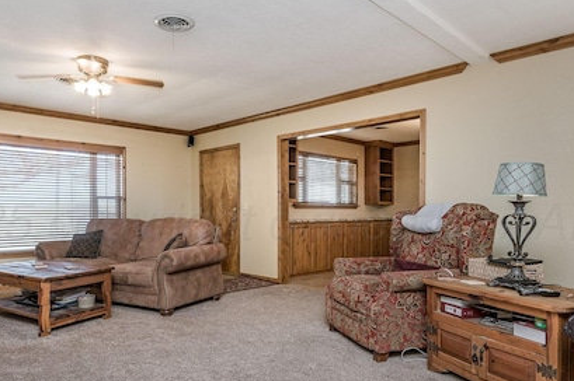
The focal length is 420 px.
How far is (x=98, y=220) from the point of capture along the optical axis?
5472mm

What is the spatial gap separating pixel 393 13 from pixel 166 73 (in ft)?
7.31

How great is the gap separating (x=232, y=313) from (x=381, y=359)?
5.76ft

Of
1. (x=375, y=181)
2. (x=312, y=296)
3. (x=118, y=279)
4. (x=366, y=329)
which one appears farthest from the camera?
(x=375, y=181)

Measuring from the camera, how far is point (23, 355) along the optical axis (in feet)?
9.12

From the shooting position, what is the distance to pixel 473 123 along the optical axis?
4.25 meters

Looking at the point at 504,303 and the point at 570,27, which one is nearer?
the point at 504,303

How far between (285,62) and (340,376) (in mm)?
2810

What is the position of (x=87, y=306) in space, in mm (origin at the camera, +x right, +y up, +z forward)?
(-1898, -1101, 3758)

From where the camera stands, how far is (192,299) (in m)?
4.36

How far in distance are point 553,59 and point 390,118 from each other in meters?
1.51

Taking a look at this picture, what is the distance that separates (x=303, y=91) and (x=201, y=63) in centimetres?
149

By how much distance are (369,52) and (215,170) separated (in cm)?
372

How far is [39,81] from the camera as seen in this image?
14.3 ft

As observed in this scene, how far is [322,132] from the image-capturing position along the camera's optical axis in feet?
18.4

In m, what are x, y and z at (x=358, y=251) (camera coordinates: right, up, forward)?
(1.27, -1.13, 7.77)

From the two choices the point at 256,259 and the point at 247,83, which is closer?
the point at 247,83

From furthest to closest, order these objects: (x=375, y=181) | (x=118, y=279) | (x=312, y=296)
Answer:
1. (x=375, y=181)
2. (x=312, y=296)
3. (x=118, y=279)

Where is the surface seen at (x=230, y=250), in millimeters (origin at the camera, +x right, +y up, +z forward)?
(-918, -969, 6667)

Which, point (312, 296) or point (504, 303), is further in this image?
point (312, 296)

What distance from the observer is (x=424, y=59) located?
4187mm

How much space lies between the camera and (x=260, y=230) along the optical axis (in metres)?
6.27

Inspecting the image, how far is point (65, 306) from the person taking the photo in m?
3.79
